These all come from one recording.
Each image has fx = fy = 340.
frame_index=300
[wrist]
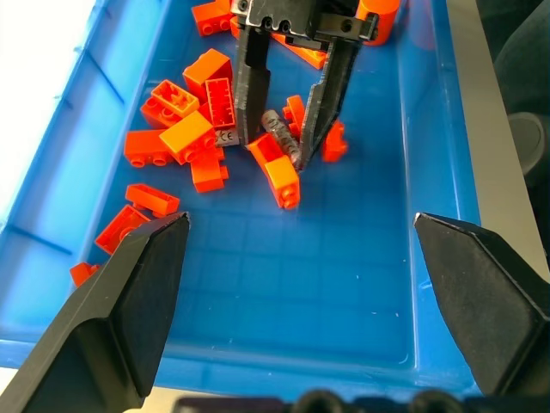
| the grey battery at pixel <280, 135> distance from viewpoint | 215 mm |
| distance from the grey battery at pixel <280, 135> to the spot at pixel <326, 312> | 111 mm |
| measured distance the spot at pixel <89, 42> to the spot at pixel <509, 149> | 280 mm |
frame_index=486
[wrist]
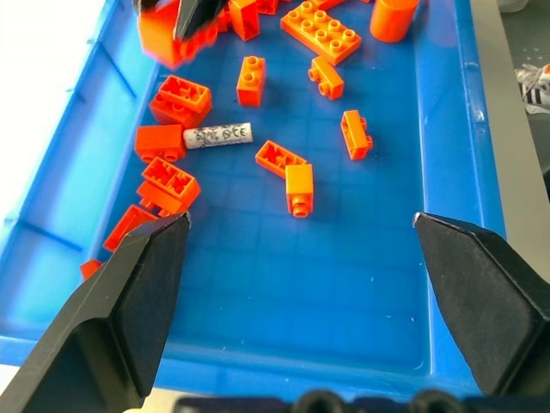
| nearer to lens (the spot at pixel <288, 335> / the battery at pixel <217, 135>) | The spot at pixel <288, 335> |
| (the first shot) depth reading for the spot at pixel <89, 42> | 199 mm |
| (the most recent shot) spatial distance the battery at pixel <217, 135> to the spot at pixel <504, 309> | 187 mm |
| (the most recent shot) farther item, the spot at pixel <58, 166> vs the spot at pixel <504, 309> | The spot at pixel <58, 166> |
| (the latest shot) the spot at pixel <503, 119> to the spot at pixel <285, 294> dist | 194 mm |
